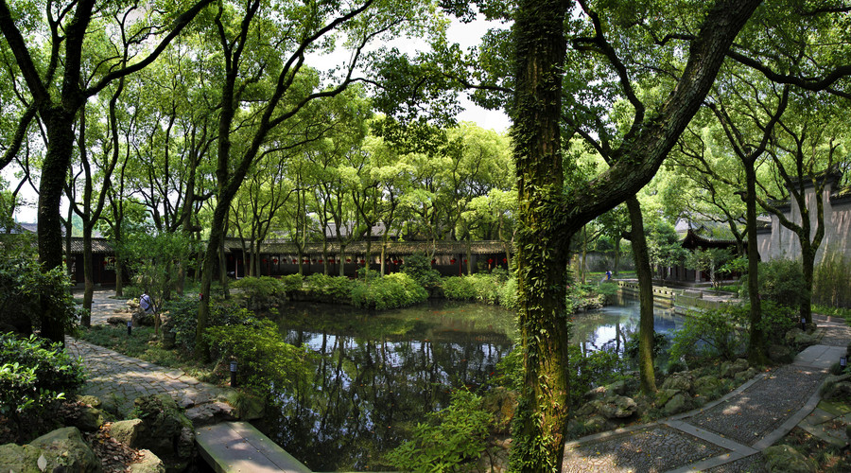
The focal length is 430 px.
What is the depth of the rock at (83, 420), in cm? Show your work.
Edges: (66, 418), (103, 422)
Real size ≈ 38.4 cm
Size in pixels = √((103 - 66)² + (422 - 418)²) = 37 px
Distance from the camera = focal length · real size / size in pixels = 430 · 38.4 / 37 = 446.3 cm
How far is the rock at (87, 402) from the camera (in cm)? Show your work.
Edges: (76, 399), (102, 403)
Real size ≈ 29.4 cm
Size in pixels = √((102 - 76)² + (403 - 399)²) = 26 px
Distance from the camera = focal length · real size / size in pixels = 430 · 29.4 / 26 = 486.2 cm
